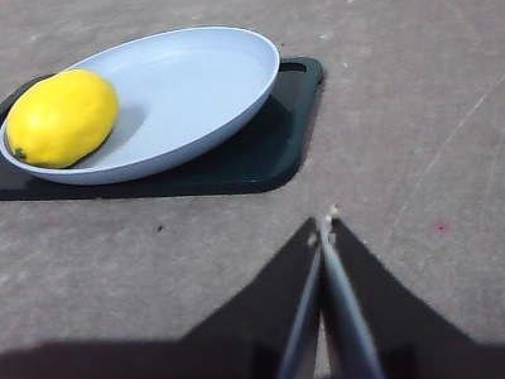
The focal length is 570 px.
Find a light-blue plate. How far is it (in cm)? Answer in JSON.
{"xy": [193, 86], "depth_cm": 44.5}
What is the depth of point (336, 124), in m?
0.40
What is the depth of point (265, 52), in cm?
43.1
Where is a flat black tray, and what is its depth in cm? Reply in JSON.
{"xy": [275, 153], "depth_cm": 36.9}
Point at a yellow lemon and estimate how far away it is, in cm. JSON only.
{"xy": [61, 115], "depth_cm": 35.5}
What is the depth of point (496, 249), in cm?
28.3
